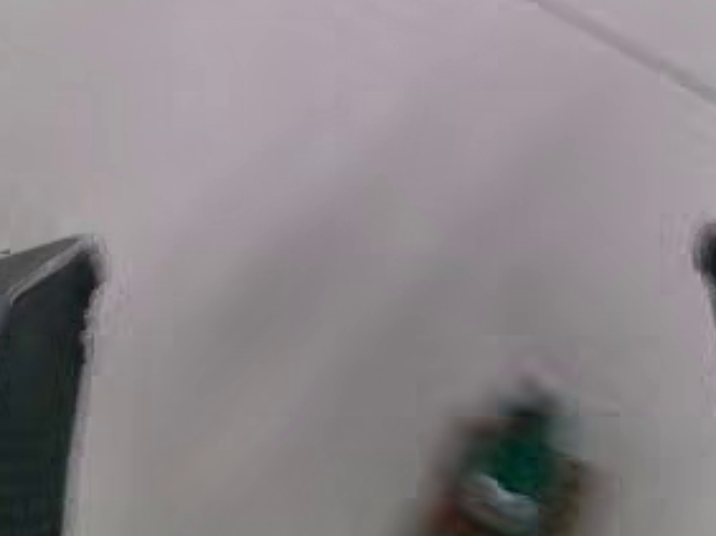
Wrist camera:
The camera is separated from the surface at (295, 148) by 217mm.
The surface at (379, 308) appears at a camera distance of 194mm.
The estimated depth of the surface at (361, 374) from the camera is 185mm.
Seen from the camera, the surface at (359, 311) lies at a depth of 193mm.
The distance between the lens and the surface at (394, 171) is 214mm.
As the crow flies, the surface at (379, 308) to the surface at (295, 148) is 45mm.
